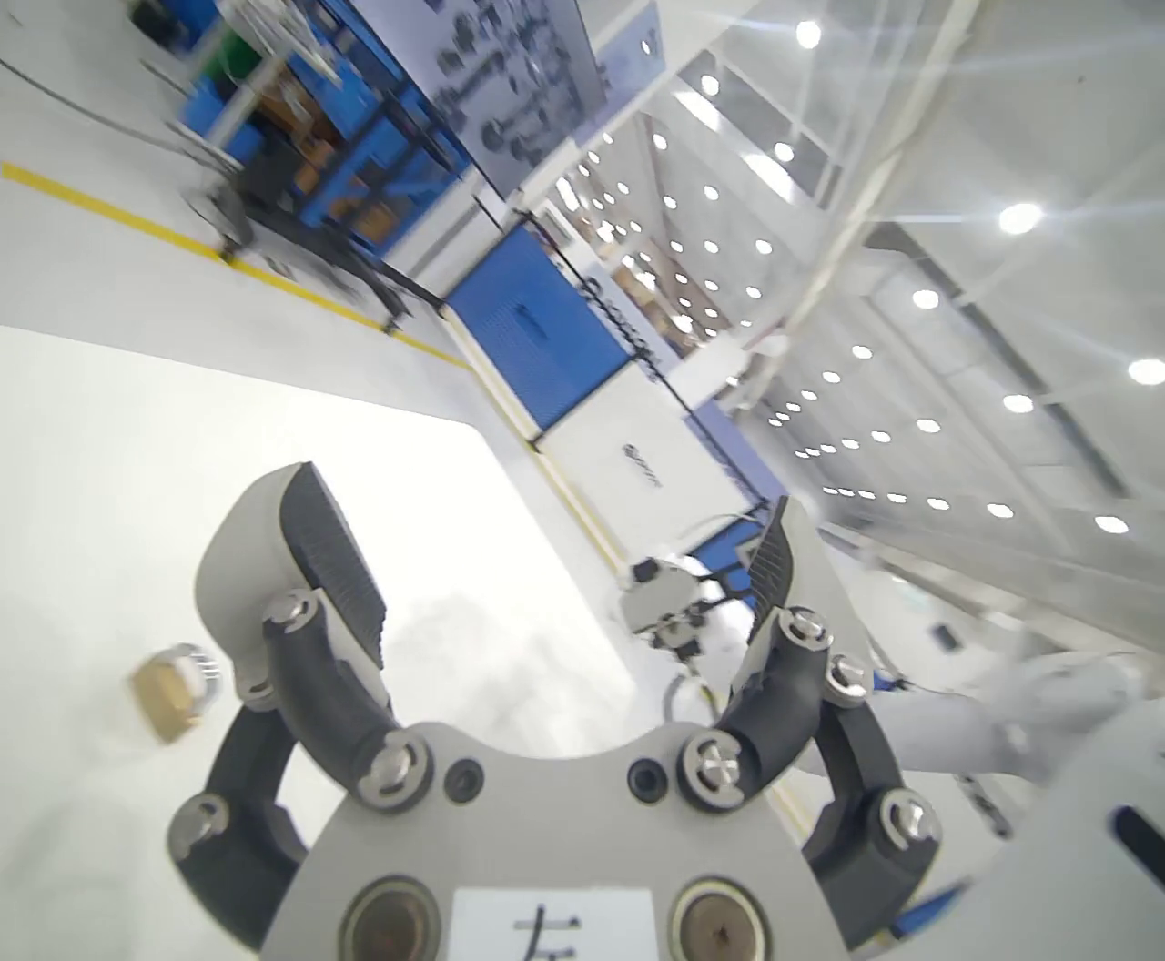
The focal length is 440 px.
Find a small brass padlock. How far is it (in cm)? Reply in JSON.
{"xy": [171, 709], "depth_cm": 21.6}
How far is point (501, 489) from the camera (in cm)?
81.4
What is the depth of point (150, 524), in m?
0.29
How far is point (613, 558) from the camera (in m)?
3.48
